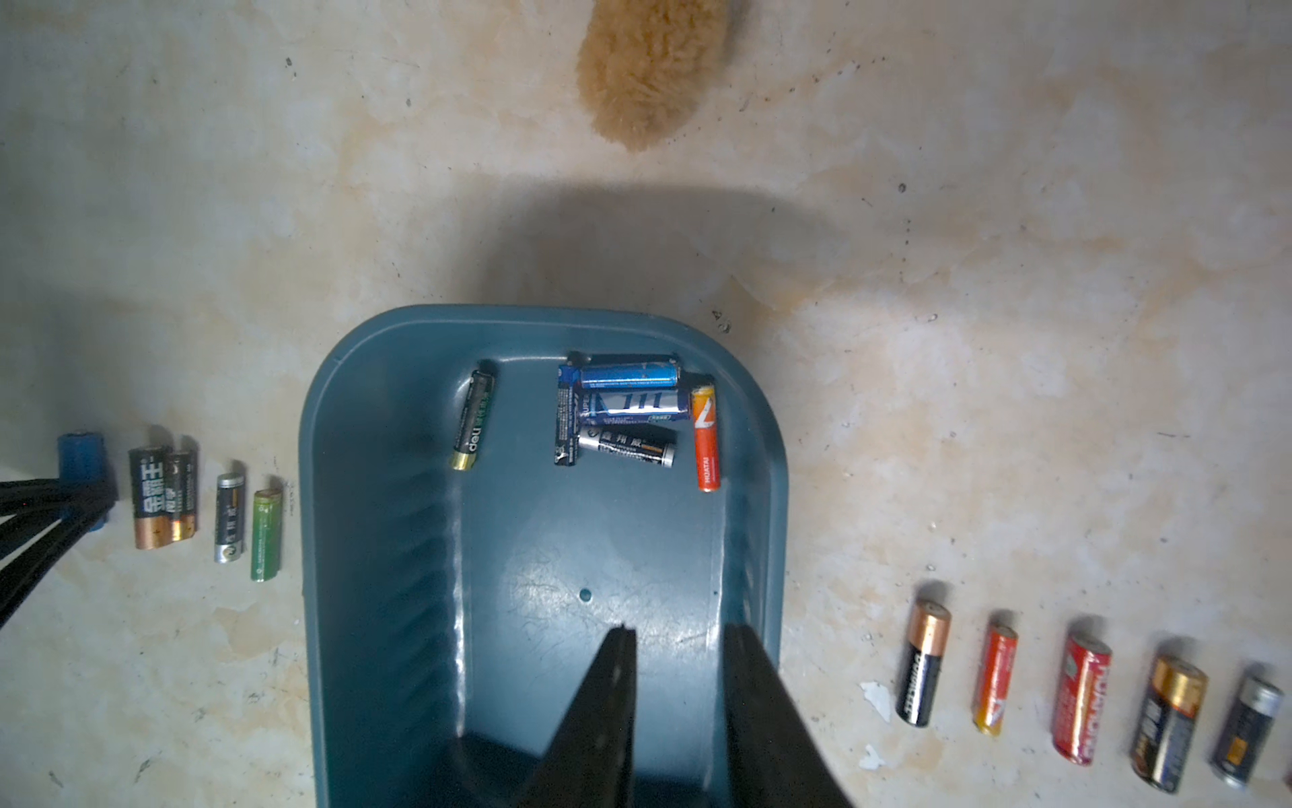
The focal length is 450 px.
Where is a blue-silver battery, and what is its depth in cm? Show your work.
Location: (634, 374)
Endpoints: (579, 378), (679, 373)
Size in pixels = sqrt((679 - 579)^2 + (378 - 373)^2) = 100 px
Actual size: about 4.3 cm
Distance from the camera = focal length * actual size / size in pixels = 450 * 4.3 / 100 = 19.4 cm
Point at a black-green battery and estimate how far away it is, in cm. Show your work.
Location: (266, 506)
Endpoints: (265, 581), (268, 489)
Size in pixels = sqrt((268 - 265)^2 + (581 - 489)^2) = 92 px
Actual size: about 4.4 cm
Distance from the camera = focal length * actual size / size in pixels = 450 * 4.4 / 92 = 21.5 cm
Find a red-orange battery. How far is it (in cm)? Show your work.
Location: (702, 396)
Endpoints: (702, 384), (708, 491)
Size in pixels = sqrt((708 - 702)^2 + (491 - 384)^2) = 107 px
Actual size: about 4.3 cm
Distance from the camera = focal length * actual size / size in pixels = 450 * 4.3 / 107 = 18.1 cm
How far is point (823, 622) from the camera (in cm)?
20.7
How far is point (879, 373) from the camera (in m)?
0.19
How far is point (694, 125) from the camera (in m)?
0.19
